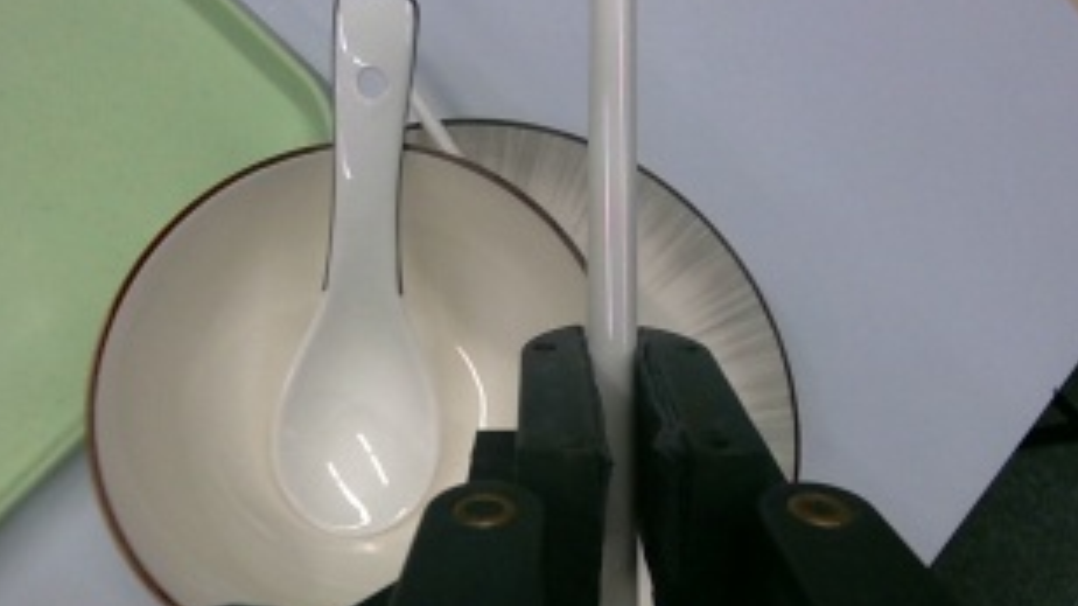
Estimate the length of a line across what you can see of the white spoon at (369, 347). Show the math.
Actual size ≈ 13.3 cm
Endpoints: (344, 534), (416, 7)
Apparent size = √((416 - 344)² + (534 - 7)²) = 532 px
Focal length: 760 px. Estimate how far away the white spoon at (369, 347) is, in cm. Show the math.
Distance = focal length × actual size / apparent size = 760 × 13.3 / 532 = 19.0 cm
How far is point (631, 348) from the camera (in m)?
0.10
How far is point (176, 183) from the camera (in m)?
0.23
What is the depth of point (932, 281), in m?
0.27
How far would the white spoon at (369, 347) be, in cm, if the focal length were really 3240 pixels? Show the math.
Distance = focal length × actual size / apparent size = 3240 × 13.3 / 532 = 81.0 cm
